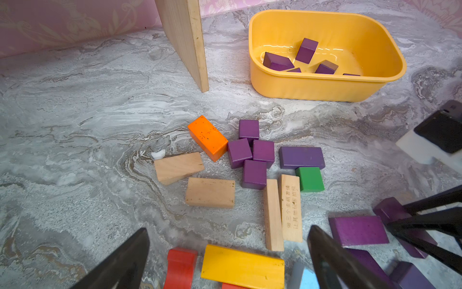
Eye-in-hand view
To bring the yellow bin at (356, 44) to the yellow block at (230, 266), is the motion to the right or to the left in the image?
Left
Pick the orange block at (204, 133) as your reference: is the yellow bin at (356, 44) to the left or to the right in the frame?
Right
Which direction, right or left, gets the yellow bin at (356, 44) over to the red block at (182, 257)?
Left
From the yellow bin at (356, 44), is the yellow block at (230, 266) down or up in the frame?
Down
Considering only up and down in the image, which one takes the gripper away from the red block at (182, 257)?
Up
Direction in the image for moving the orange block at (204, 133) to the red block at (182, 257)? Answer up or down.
Down
